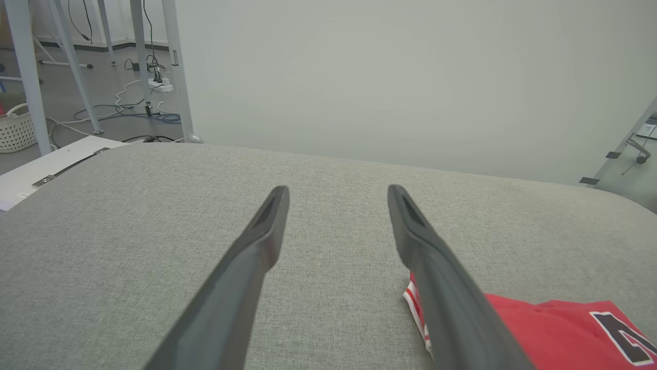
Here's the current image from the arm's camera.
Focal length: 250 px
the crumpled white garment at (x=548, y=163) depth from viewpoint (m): no crumpled white garment in this image
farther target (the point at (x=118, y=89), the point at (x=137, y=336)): point at (x=118, y=89)
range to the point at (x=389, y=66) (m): 0.573
